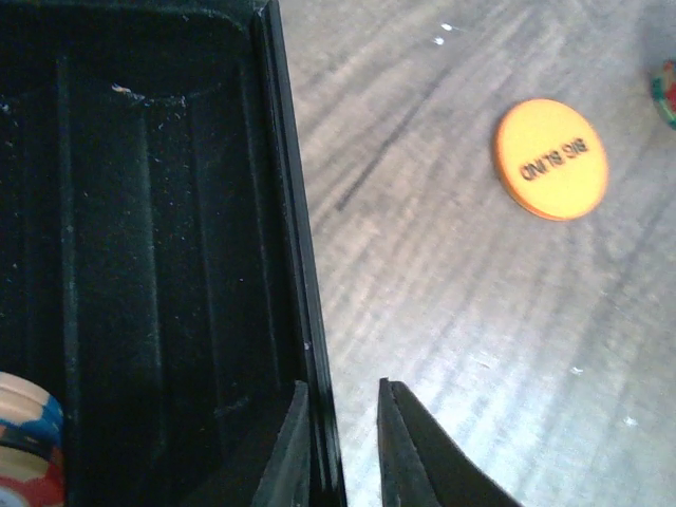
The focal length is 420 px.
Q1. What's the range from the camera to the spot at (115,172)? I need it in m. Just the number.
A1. 0.117

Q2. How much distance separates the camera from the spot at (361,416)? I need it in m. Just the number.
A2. 0.124

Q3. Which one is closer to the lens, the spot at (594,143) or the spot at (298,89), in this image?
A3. spot at (298,89)

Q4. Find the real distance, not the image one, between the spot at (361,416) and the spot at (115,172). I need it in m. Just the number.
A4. 0.101

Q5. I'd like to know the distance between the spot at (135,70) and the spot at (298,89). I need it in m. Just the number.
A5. 0.050

